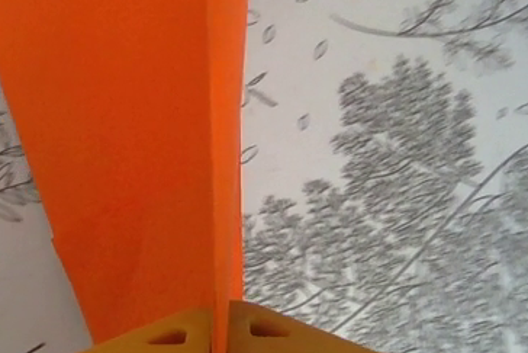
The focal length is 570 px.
<question>in my own camera frame should I move up or down so I'm pointing straight at the paper seen at (x=113, y=32)</question>
<answer>Up.</answer>
<question>Determine if the end effector, advanced 0.02 metres along its pointing direction, would still be short of the paper seen at (x=113, y=32).</question>
<answer>Yes.</answer>
<question>Identify whether the paper seen at (x=113, y=32) is left or right of the gripper in the image.</question>
<answer>Left.</answer>
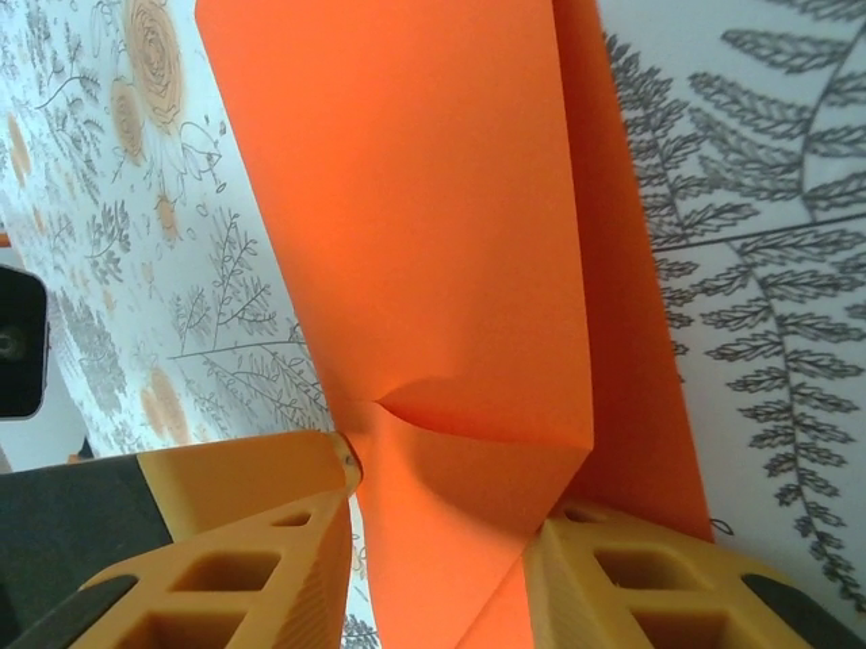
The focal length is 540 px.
<question>in my own camera frame should I move up or down so I'm pointing straight at the paper seen at (x=433, y=230)</question>
<answer>Up.</answer>
<question>Determine if the end effector, advanced 0.01 metres along its pointing direction, would still be short of the paper seen at (x=433, y=230).</question>
<answer>Yes.</answer>
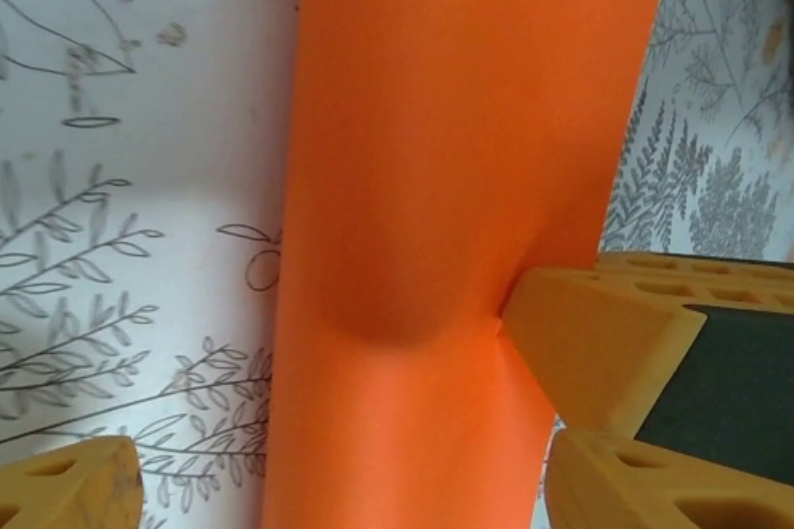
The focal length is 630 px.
<question>in my own camera frame should I move up or down so I'm pointing straight at the paper seen at (x=449, y=100)</question>
<answer>Up.</answer>
<question>Determine if the end effector, advanced 0.07 metres along its pointing direction, would still be short of the paper seen at (x=449, y=100).</question>
<answer>No.</answer>
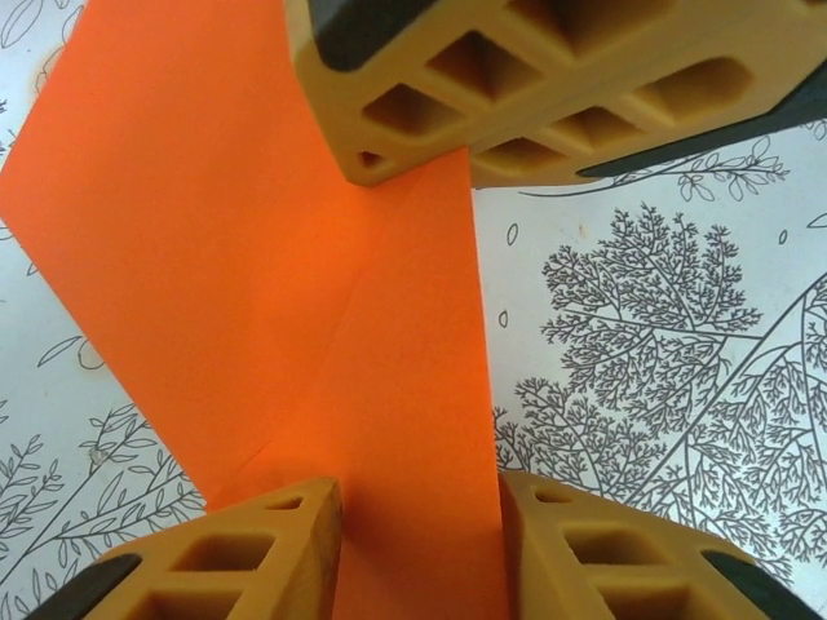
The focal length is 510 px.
<question>in my own camera frame should I move up or down so I'm pointing straight at the paper seen at (x=323, y=323)</question>
<answer>Up.</answer>
<question>Determine if the end effector, advanced 0.04 metres along its pointing direction, would still be short of the paper seen at (x=323, y=323).</question>
<answer>No.</answer>
